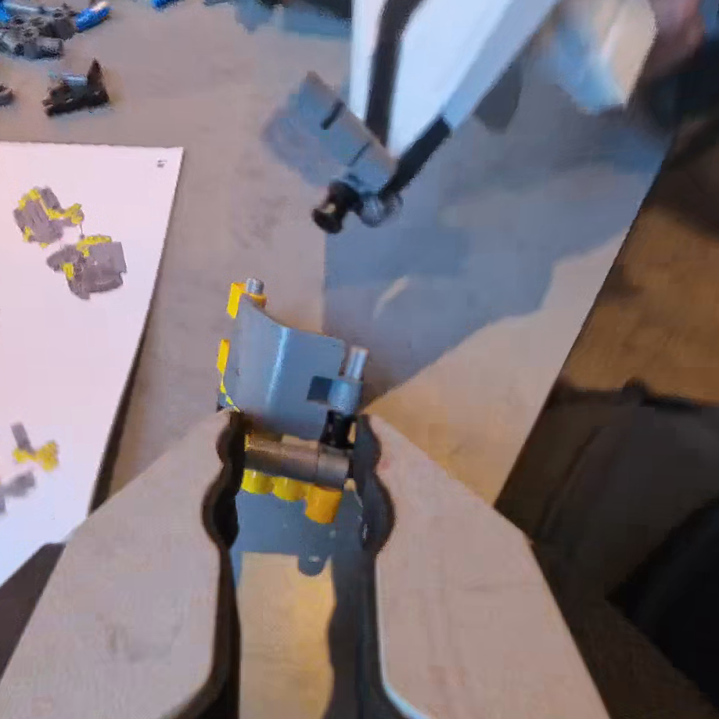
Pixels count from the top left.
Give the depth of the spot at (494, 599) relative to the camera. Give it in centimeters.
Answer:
Somewhere near 8.2cm.
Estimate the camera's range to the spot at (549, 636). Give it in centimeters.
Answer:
I'd say 7.6cm.
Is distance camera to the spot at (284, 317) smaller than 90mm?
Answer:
no
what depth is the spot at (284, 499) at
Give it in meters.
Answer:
Looks like 0.168m.
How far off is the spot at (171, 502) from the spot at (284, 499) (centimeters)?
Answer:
They're about 7.3cm apart.
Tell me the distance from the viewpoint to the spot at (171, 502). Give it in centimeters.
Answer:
Looks like 9.7cm.
